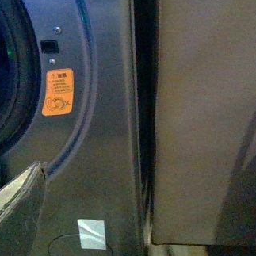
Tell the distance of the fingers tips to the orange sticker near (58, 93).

Approximately 258 mm

